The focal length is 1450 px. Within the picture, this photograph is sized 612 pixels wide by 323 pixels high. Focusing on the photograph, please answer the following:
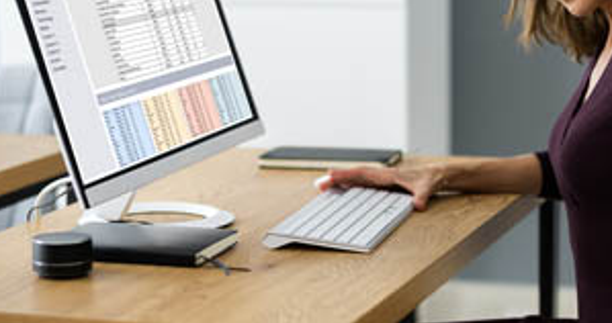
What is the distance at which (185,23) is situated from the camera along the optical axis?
217 cm

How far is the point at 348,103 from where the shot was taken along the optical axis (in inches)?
144

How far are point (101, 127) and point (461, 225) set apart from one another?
0.53 meters

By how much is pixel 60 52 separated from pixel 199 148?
1.19 ft

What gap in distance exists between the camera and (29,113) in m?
3.21

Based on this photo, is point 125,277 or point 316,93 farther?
point 316,93

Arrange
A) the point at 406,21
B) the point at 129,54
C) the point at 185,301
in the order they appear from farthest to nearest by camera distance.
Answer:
the point at 406,21 > the point at 129,54 > the point at 185,301

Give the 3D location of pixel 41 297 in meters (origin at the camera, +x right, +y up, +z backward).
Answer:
(-0.30, -0.15, -1.66)

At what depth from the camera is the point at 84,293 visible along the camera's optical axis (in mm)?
1680

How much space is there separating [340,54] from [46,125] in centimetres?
83

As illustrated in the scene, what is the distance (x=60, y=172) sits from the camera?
2791 mm

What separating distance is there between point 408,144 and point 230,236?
5.77 ft

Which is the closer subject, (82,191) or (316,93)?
(82,191)

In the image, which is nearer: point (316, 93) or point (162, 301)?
point (162, 301)

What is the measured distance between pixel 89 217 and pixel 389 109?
162 centimetres

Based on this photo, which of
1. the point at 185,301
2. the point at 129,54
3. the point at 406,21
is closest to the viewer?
the point at 185,301

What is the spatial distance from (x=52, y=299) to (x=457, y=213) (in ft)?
2.34

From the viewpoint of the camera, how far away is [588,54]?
2.16m

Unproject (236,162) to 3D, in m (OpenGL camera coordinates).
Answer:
(-0.13, 0.00, -2.63)

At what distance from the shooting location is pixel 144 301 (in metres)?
1.63

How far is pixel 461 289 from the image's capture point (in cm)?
407

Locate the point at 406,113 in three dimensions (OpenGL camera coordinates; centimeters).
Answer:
(25, 12, -361)
